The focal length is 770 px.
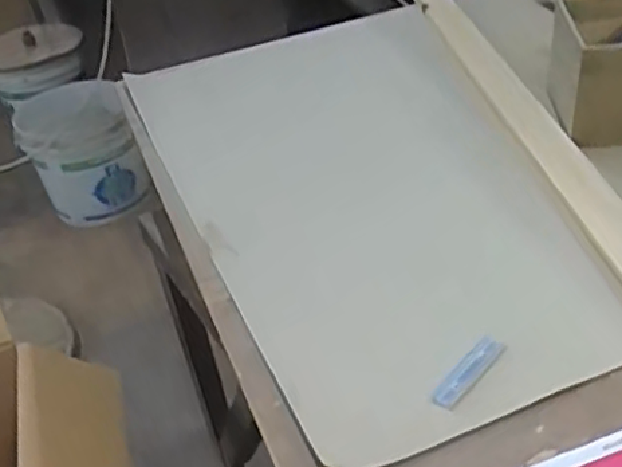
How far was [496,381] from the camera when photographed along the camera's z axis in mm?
567

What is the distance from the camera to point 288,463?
0.534m

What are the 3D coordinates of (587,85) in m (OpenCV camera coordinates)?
(0.273, -0.146, 0.744)

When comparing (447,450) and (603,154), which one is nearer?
(447,450)

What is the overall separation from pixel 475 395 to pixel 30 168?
1.545 metres

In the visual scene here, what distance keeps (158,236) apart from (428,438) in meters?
0.446

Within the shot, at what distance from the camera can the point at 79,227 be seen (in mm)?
1946

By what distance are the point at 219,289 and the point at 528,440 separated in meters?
0.297

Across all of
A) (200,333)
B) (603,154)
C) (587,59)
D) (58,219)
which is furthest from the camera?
(58,219)

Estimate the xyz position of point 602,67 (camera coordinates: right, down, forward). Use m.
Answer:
(0.283, -0.161, 0.733)

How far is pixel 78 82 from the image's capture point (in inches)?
77.59

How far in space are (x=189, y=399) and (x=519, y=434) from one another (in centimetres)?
93.2

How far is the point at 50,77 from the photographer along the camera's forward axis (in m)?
2.099

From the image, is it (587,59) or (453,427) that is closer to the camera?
(453,427)

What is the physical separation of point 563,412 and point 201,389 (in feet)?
1.888

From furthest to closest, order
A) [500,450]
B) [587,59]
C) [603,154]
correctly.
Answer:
[603,154] → [587,59] → [500,450]

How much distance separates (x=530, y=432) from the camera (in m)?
0.533

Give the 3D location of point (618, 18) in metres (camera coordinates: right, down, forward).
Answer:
(0.333, -0.233, 0.815)

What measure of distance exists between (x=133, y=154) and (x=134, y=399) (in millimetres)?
667

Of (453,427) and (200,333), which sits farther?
(200,333)

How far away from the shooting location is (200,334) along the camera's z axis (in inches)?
36.52

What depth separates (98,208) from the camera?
6.243 ft

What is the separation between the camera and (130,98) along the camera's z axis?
97.8 centimetres
